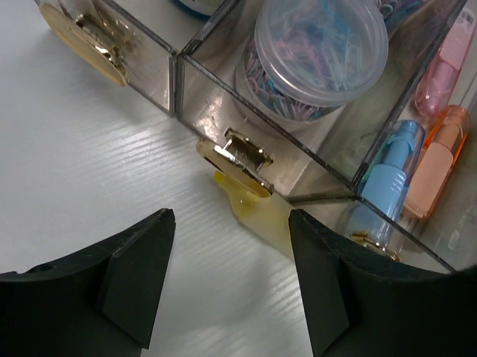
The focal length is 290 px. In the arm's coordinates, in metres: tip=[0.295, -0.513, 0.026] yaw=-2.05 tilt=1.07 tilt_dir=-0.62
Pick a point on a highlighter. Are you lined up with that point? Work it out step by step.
Highlighter: pixel (446, 140)
Where the gripper would land if lowered vertically: (228, 214)
Offset right in the image ≈ 0.129 m
Offset up in the image ≈ 0.043 m
Image right, in the arm's axes = (cos(yaw), sin(yaw)) = (cos(-2.05), sin(-2.05)) = (-0.461, -0.887)
Image up, in the arm's axes = (-sin(yaw), cos(yaw)) = (0.887, -0.461)
Move = offset right * image right + offset up * image up = 0.129 * (-0.461, -0.887) + 0.043 * (0.887, -0.461) = (-0.021, -0.134) m
New position = tip + move = (0.295, -0.513) + (-0.021, -0.134) = (0.274, -0.647) m
Distance to move = sqrt((-0.021)^2 + (-0.134)^2) = 0.136 m
Lined up (within 0.02 m)? 0.136 >= 0.02, so no
